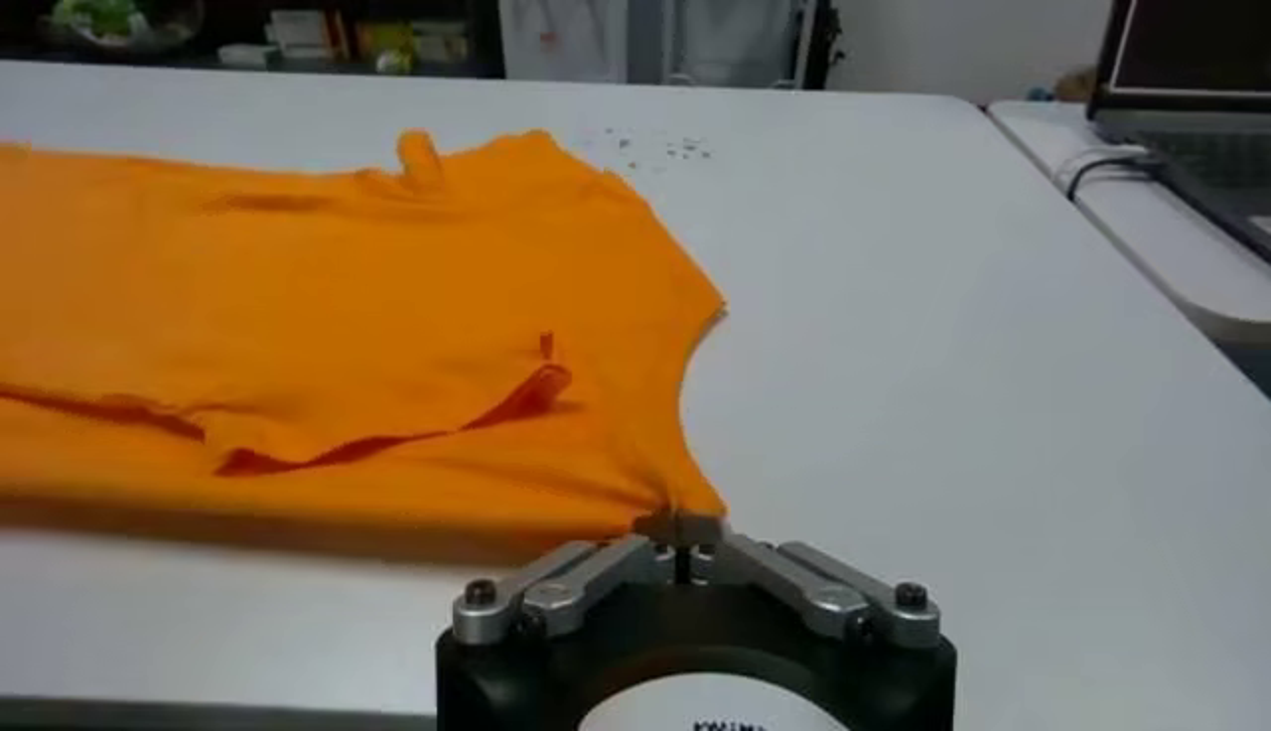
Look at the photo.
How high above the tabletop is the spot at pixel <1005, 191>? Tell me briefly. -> Its height is 0.0 inches.
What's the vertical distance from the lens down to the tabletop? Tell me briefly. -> It's 8.5 inches up.
